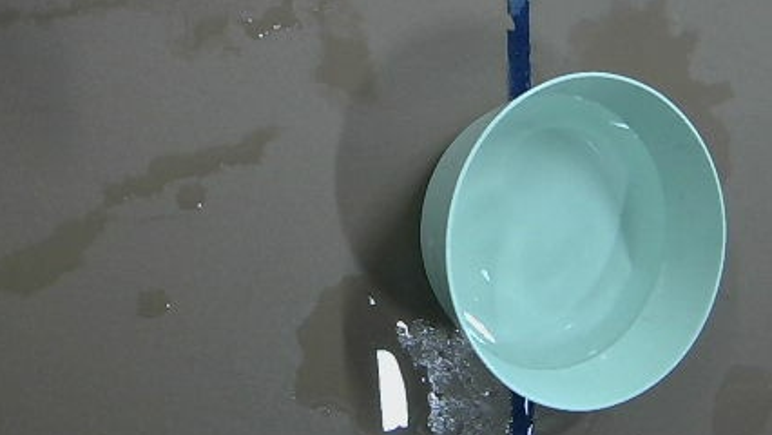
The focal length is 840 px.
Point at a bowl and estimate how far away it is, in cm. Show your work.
Position in the image: (575, 214)
Edges: (461, 325), (707, 153)
Size in the image = √((707 - 461)² + (325 - 153)²) = 300 px
Physical size ≈ 11.4 cm
Distance = focal length · physical size / size in the image = 840 · 11.4 / 300 = 31.9 cm
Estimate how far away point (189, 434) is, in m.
0.29
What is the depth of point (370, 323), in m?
0.31
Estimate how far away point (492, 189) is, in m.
0.32
